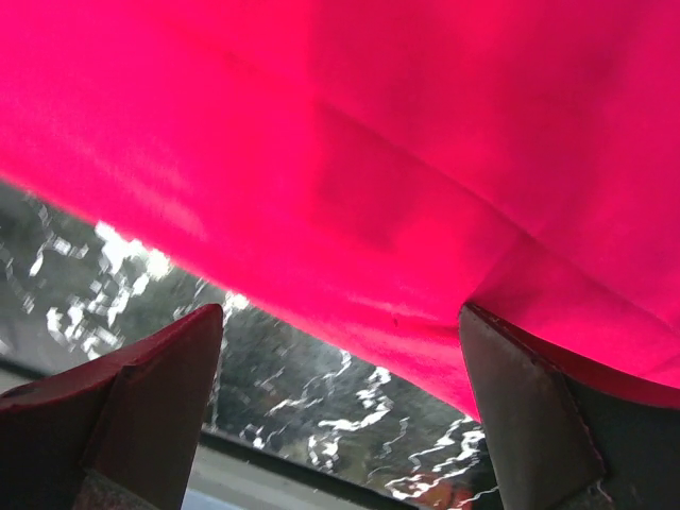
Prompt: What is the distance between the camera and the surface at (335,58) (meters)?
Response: 0.101 m

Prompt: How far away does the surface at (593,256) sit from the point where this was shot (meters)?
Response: 0.121 m

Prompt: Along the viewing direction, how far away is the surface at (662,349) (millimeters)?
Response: 136 mm

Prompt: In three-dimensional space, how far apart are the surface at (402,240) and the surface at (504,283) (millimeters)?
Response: 37 mm

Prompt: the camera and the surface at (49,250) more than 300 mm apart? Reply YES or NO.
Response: NO

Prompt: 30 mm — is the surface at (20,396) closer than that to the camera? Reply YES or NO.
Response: NO

